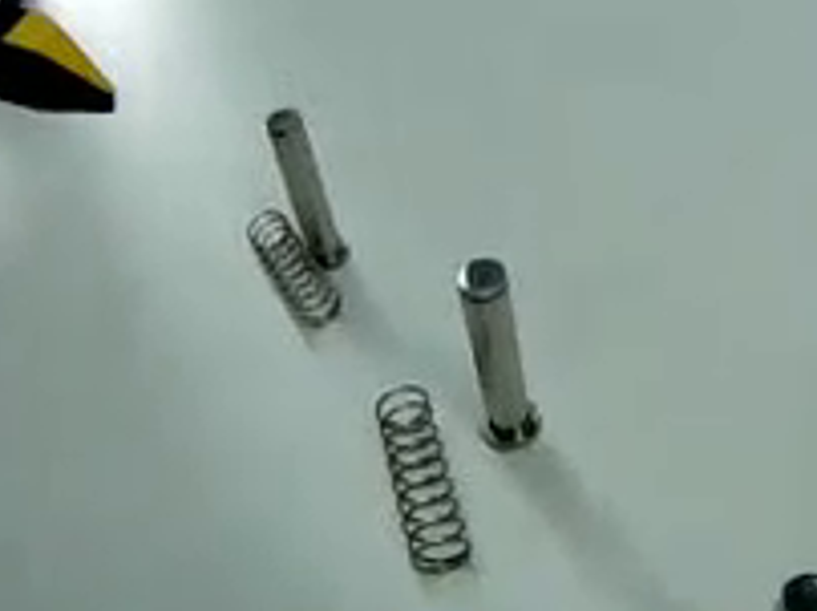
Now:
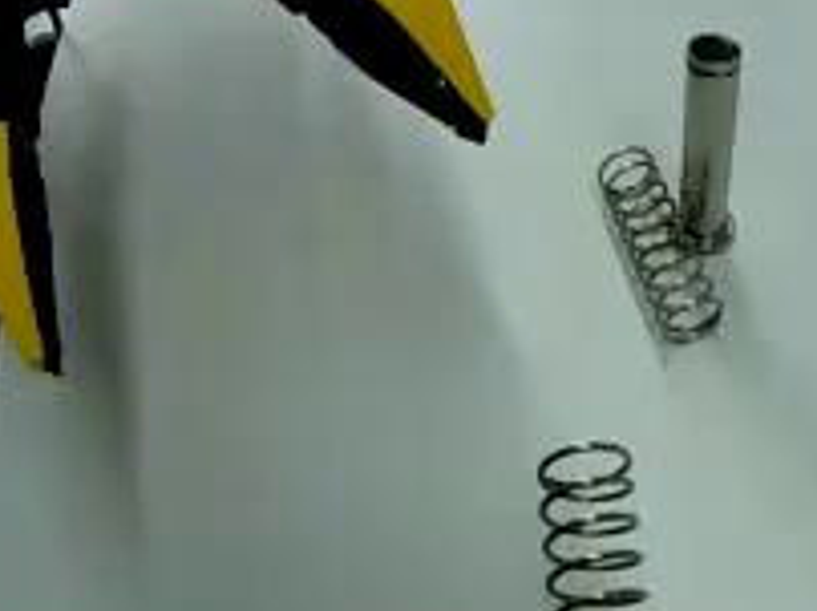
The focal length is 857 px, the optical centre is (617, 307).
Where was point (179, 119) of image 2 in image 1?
out of view
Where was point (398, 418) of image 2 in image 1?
[171, 431]
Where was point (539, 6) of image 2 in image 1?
[225, 145]
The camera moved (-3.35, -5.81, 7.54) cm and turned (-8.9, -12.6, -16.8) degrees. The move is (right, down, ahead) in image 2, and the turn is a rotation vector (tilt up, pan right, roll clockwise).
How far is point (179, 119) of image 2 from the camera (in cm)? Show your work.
Match in image 1: out of view, so can't triangulate
Depth by eye ≈ 24.7 cm
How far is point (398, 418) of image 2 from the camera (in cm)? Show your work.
Match in image 1: (171, 431)
Lens distortion: too large to triangulate
Depth by eye ≈ 18.5 cm
